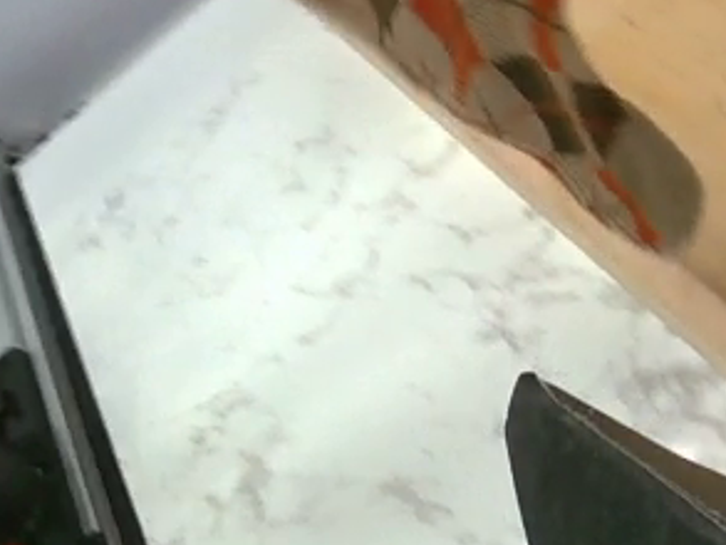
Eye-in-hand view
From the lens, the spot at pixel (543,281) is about 497 mm away.
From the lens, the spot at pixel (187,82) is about 660 mm away.
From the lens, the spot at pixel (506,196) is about 523 mm away.
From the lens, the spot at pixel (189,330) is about 584 mm away.
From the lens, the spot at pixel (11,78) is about 729 mm away.
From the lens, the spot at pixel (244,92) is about 633 mm away.
